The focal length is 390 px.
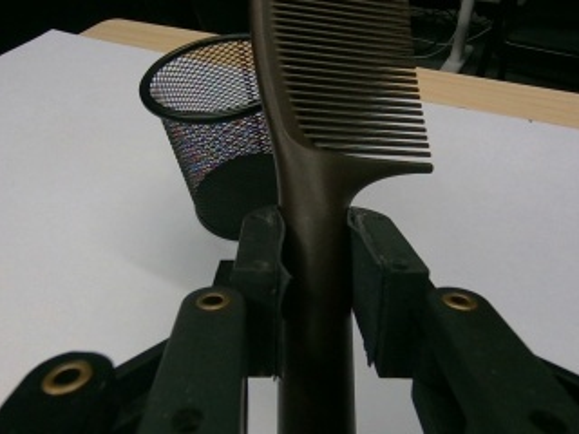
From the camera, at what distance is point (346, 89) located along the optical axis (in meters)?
0.095

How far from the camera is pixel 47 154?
345 millimetres

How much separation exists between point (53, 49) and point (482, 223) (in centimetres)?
53.7

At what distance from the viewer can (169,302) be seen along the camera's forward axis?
232mm

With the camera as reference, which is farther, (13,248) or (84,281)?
(13,248)

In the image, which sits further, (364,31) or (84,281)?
(84,281)

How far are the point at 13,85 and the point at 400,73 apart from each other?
49.6cm

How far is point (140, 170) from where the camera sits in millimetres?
317

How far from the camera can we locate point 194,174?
22.7 cm

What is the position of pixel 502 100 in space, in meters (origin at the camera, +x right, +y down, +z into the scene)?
(0.196, -0.108, 0.365)

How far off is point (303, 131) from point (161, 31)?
0.552 m

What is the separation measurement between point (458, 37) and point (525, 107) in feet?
4.293

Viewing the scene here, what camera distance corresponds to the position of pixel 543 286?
0.715 feet

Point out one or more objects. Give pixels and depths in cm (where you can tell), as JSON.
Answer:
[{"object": "black mesh cup", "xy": [210, 118]}, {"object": "black comb", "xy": [333, 136], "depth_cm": 9.1}]

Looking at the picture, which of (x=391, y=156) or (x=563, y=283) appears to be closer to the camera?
(x=391, y=156)

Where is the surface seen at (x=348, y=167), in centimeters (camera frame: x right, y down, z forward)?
(1.3, -1.1, 8.9)

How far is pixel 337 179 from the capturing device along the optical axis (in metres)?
0.088

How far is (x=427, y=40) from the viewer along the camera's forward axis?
1749mm
